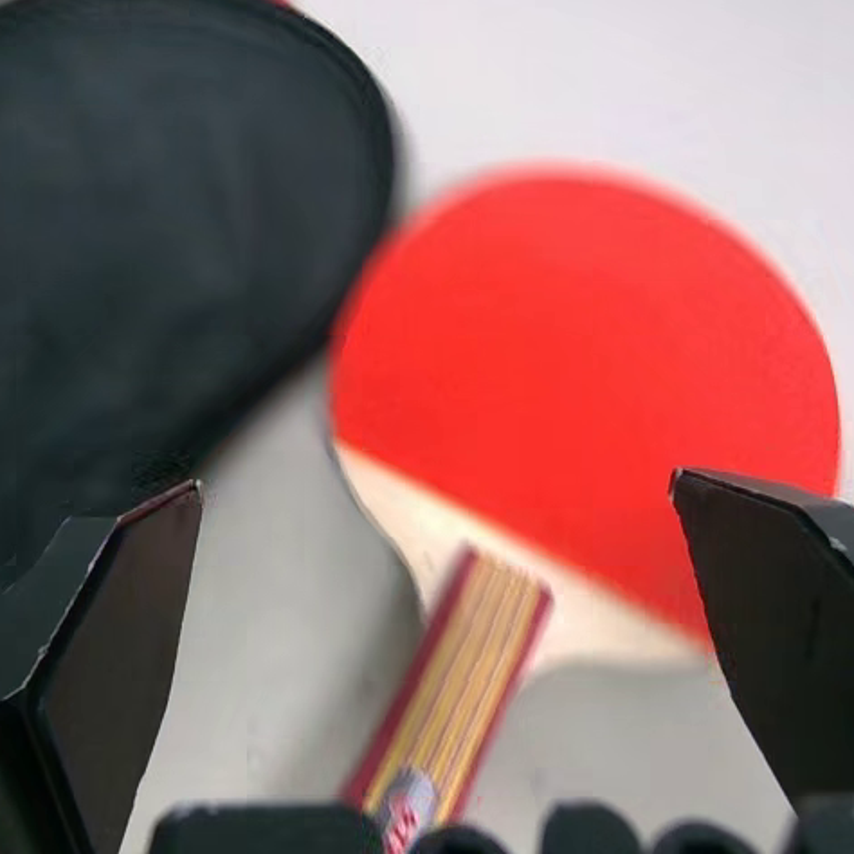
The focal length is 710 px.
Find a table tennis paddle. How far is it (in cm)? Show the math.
Position in the image: (564, 336)
Edges: (379, 252), (646, 662)
Size in pixels = √((646 - 379)² + (662 - 252)²) = 489 px
Actual size ≈ 13.6 cm
Depth = focal length · actual size / size in pixels = 710 · 13.6 / 489 = 19.7 cm
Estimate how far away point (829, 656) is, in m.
0.071
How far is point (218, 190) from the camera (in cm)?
23.2
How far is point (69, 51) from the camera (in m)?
0.249
